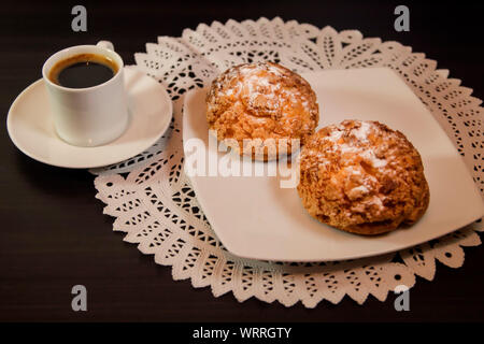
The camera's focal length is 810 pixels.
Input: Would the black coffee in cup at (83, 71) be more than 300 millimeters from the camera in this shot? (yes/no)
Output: yes
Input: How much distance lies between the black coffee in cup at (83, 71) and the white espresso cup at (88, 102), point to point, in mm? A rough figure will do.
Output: 29 millimeters
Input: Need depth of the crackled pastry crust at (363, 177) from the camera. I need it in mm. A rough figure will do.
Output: 531 millimeters
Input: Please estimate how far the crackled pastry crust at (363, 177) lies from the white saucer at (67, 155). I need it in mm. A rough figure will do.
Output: 213 millimeters
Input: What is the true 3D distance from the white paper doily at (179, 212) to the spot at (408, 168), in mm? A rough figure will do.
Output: 160 millimeters
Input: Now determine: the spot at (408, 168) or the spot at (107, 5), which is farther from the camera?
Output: the spot at (107, 5)
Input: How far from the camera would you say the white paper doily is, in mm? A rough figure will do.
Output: 566 millimeters
